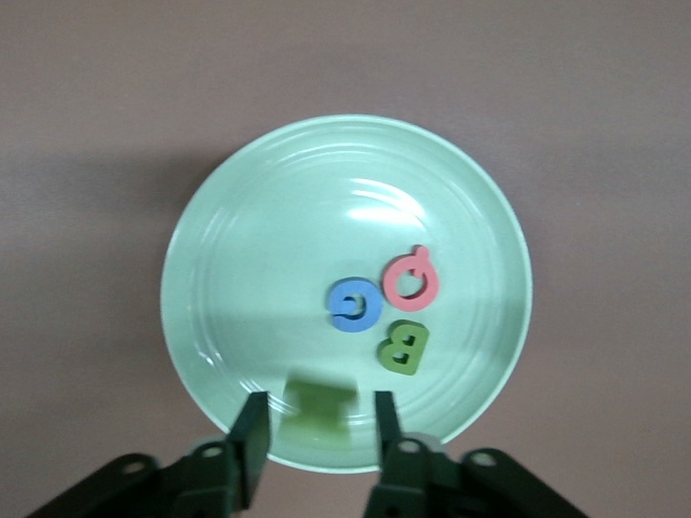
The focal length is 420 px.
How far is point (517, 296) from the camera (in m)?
0.231
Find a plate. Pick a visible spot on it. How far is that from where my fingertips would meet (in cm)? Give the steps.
Where the fingertips would meet: pixel (320, 412), depth ≈ 16.4 cm
Plate: pixel (347, 263), depth ≈ 23.4 cm
Ahead = object depth − fingertip depth = 23.4 − 16.4 = 7.0 cm
Right of the fingertips ≈ 1.0 cm
Down from the fingertips ≈ -5.8 cm
Total distance = √(ahead² + right² + down²) = √(7.0² + 1.0² + (-5.8)²) = 9.1 cm
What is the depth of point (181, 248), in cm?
21.0
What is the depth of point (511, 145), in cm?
23.7
